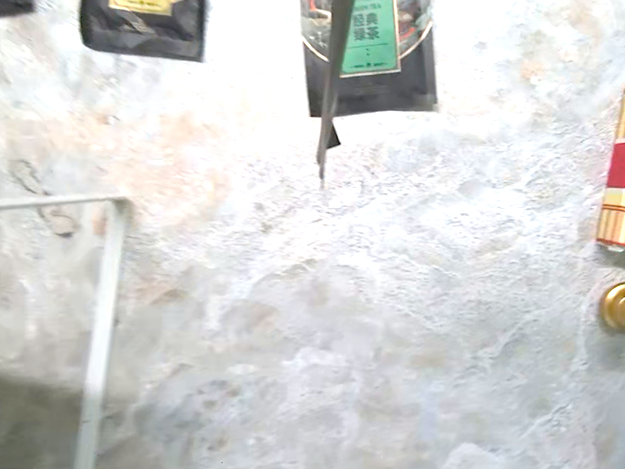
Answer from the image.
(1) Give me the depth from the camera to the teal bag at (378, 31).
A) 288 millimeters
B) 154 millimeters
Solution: A)
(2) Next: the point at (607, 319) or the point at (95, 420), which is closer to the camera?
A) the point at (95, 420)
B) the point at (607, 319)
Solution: B)
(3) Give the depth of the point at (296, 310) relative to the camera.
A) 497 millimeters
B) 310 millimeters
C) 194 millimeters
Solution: B)
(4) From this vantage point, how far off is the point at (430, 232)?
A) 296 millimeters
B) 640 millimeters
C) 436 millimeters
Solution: A)
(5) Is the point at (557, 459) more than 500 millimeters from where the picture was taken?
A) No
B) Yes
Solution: A)
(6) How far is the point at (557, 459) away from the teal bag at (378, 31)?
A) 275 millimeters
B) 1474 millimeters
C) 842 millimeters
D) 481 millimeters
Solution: A)
